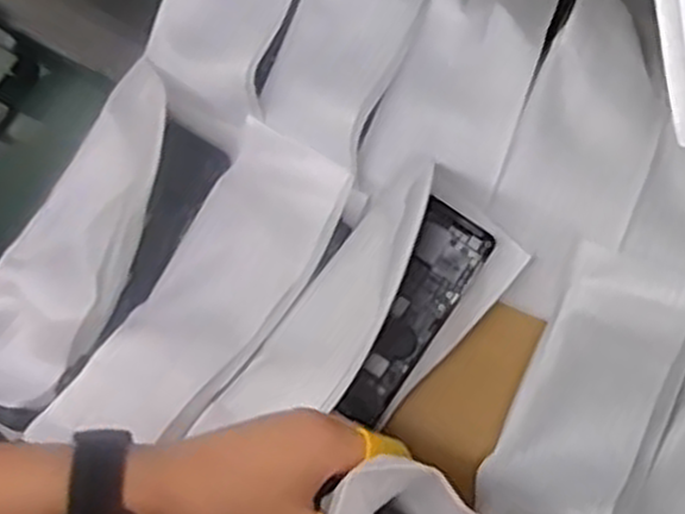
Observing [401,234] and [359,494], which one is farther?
[401,234]

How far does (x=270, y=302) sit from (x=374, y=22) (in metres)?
0.202

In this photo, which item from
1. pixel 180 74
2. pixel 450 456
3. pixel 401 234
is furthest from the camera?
pixel 180 74

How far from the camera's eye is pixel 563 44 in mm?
578

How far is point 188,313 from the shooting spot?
0.616m

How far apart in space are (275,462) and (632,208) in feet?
0.915

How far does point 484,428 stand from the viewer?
0.577 metres

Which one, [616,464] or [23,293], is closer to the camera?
[616,464]

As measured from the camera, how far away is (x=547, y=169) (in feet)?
1.893

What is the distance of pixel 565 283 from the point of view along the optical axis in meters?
0.564

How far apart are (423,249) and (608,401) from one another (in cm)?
15.5

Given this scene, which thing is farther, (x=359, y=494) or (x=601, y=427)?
(x=601, y=427)

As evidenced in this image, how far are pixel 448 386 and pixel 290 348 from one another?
0.106 metres

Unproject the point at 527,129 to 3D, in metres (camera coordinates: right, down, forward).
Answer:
(0.123, -0.086, 0.581)

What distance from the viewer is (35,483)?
0.419m

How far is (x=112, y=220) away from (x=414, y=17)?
0.241 m

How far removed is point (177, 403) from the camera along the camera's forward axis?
23.25 inches

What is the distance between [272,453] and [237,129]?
261 millimetres

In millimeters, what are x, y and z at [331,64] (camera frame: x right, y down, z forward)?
(-7, -131, 613)

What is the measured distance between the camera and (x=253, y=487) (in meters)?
0.444

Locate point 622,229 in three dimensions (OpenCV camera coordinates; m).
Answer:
(0.182, -0.018, 0.560)

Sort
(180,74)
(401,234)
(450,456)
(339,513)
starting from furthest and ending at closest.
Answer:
(180,74), (450,456), (401,234), (339,513)

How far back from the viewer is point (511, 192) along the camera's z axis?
0.582m
